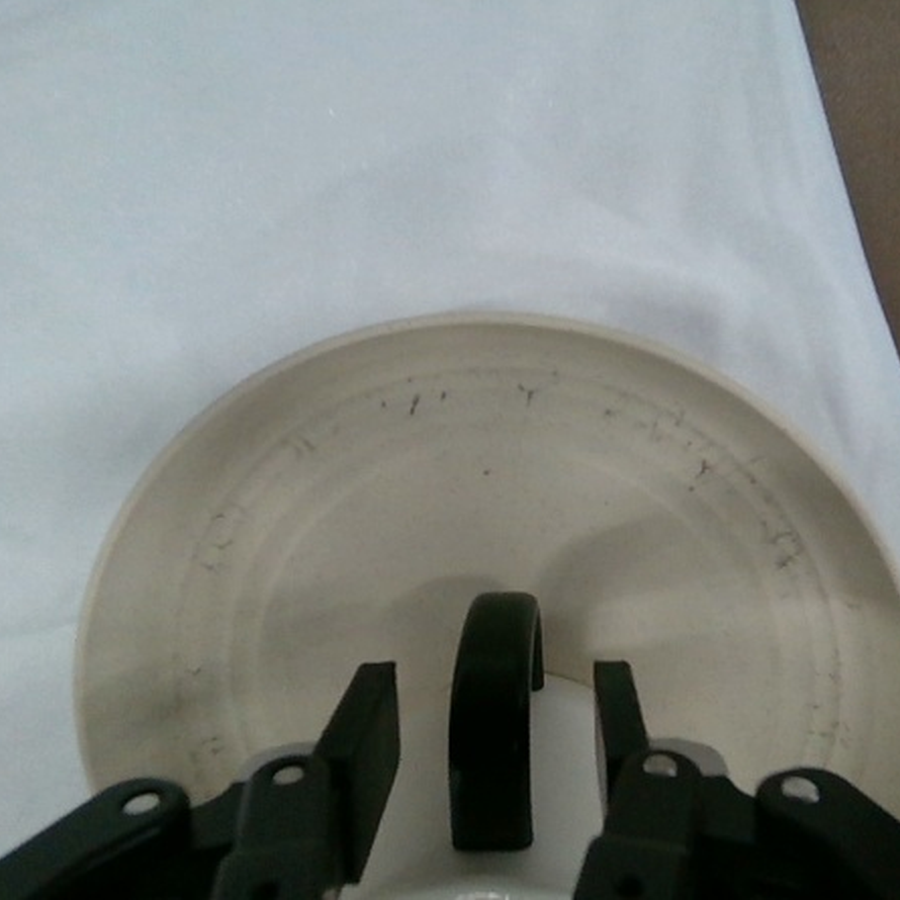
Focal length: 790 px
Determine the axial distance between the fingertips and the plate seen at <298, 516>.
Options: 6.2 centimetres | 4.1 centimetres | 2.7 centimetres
6.2 centimetres
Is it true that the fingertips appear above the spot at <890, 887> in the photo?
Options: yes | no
yes
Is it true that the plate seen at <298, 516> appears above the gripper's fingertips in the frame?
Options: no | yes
yes
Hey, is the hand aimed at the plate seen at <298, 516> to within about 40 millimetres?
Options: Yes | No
No
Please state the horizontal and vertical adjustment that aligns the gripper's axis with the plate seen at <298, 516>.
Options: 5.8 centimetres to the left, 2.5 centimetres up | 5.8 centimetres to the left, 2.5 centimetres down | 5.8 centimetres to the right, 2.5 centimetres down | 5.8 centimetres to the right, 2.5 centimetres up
5.8 centimetres to the left, 2.5 centimetres up
